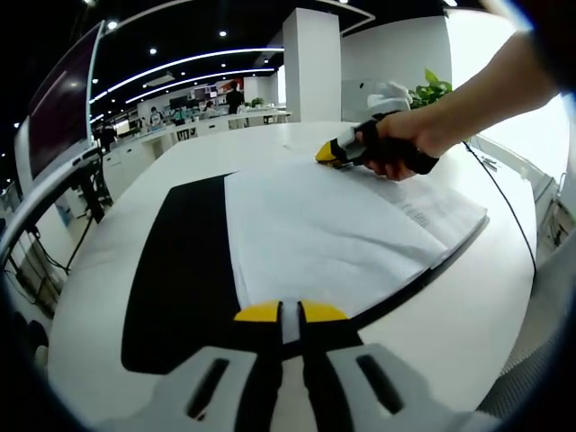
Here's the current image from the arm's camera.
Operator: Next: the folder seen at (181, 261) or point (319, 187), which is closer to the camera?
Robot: folder seen at (181, 261)
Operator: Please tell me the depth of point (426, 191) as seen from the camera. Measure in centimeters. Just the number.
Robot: 23.5
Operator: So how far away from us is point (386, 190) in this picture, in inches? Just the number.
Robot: 9.5
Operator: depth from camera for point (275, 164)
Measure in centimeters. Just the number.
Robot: 36.9
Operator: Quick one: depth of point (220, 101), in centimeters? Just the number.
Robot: 417.7
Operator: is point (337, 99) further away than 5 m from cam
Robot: No.
